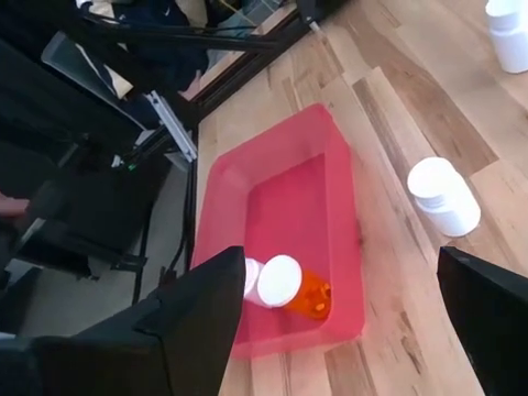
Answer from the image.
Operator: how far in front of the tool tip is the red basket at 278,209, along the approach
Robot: 33.3 cm
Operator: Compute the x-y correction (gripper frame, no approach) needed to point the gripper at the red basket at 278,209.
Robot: Left by 5.6 cm and down by 12.0 cm
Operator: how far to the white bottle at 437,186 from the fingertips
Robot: 17.5 cm
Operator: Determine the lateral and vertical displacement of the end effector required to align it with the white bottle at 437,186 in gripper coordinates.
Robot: Right by 8.0 cm and down by 2.8 cm
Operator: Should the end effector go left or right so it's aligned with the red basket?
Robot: Left
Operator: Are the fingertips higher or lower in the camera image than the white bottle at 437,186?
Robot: Lower
